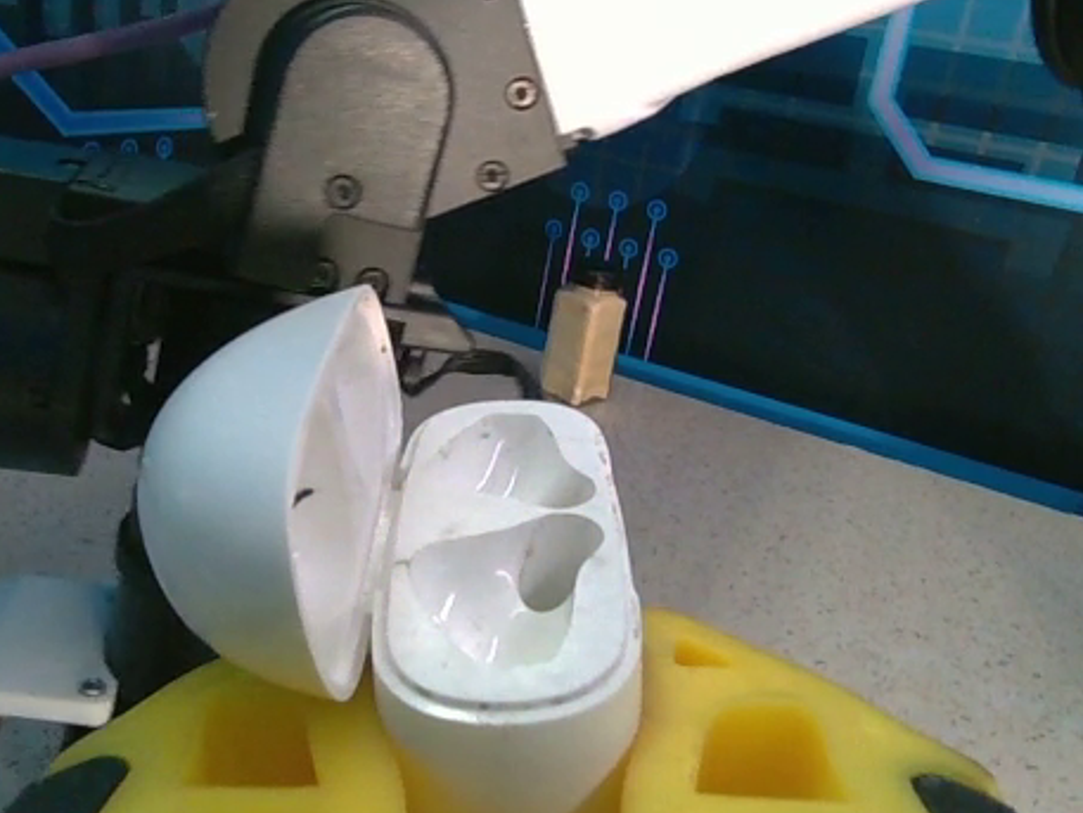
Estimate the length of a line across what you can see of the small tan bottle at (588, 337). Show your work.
Actual span ≈ 5.3 cm
Edge pixels: (548, 329), (618, 343)
Span in pixels = √((618 − 548)² + (343 − 329)²) = 71 px
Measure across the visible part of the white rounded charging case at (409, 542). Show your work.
Actual span ≈ 4.3 cm
Edge pixels: (218, 351), (622, 755)
Span in pixels = √((622 − 218)² + (755 − 351)²) = 571 px
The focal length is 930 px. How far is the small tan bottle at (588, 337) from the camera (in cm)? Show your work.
Depth = focal length × actual span / span in pixels = 930 × 5.3 / 71 = 69.4 cm
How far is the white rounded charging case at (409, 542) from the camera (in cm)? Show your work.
Depth = focal length × actual span / span in pixels = 930 × 4.3 / 571 = 7.0 cm
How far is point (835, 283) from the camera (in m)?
0.753
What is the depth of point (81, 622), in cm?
22.6
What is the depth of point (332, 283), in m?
0.176
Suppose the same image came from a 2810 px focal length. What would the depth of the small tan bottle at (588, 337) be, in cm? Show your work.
Depth = focal length × actual span / span in pixels = 2810 × 5.3 / 71 = 209.8 cm
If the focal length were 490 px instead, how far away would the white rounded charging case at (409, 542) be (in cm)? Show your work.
Depth = focal length × actual span / span in pixels = 490 × 4.3 / 571 = 3.7 cm
